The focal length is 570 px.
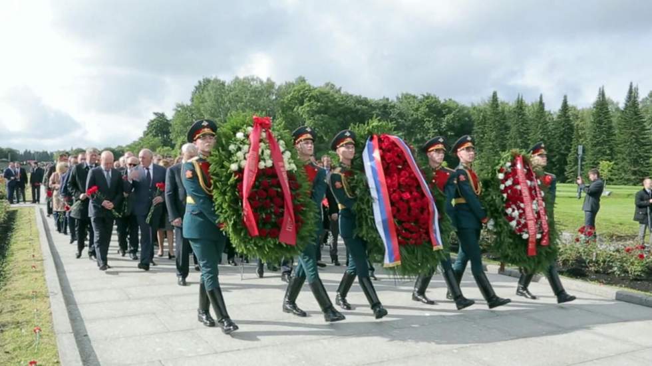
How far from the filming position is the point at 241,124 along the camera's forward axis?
6301 mm

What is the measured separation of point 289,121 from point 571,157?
128ft

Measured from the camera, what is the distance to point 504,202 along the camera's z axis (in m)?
7.49

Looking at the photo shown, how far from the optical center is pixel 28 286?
8.16 meters

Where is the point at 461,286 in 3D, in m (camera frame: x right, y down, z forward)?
(2.12, 1.62, 8.86)

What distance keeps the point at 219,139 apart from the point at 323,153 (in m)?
62.5

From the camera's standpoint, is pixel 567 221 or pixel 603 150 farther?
pixel 603 150

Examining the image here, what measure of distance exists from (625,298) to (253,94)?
72306 millimetres

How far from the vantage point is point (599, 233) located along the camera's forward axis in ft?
54.7

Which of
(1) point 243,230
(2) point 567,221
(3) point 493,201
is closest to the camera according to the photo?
(1) point 243,230

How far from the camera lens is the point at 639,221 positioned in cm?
1466

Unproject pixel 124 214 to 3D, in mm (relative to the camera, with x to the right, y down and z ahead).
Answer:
(-3796, 590, 10688)

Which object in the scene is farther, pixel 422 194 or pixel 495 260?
pixel 495 260

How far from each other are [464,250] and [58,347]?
4.81 metres

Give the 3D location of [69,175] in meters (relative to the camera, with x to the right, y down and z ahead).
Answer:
(-5.67, -0.16, 12.53)

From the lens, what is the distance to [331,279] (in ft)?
31.4

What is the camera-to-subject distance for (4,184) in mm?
29281

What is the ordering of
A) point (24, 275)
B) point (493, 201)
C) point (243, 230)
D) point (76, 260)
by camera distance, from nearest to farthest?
point (243, 230) < point (493, 201) < point (24, 275) < point (76, 260)

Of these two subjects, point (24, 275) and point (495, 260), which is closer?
point (24, 275)

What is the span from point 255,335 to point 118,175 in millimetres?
5735

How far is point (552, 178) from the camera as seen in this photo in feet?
27.1

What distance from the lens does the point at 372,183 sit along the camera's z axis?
6.55m

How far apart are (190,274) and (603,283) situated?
6.79m
